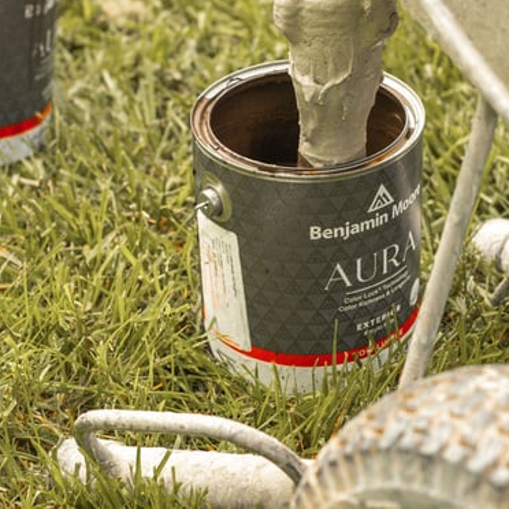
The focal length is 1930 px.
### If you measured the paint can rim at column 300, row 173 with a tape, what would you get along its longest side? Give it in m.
0.17 m

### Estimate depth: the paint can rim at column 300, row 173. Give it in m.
1.41 m

